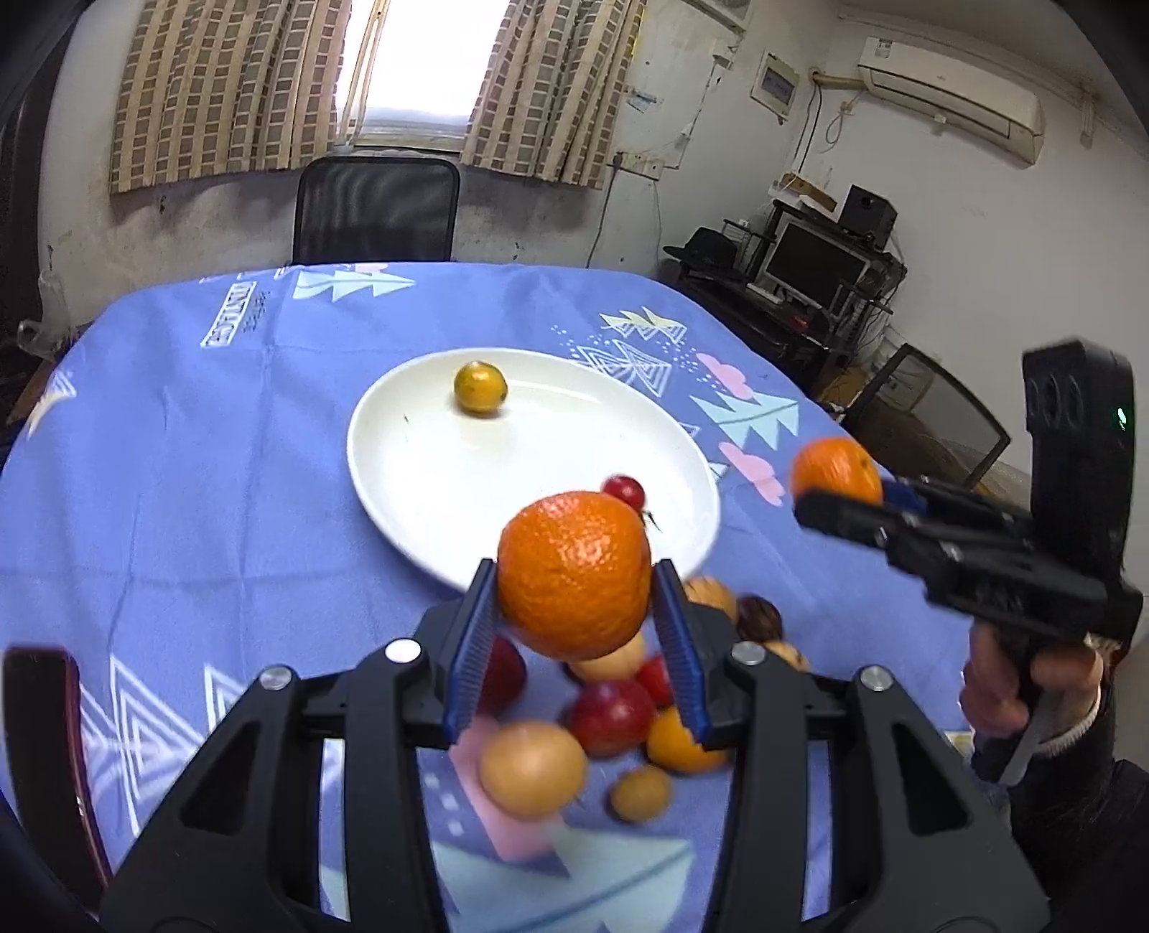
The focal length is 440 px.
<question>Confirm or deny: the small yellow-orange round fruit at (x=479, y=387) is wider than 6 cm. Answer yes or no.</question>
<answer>No.</answer>
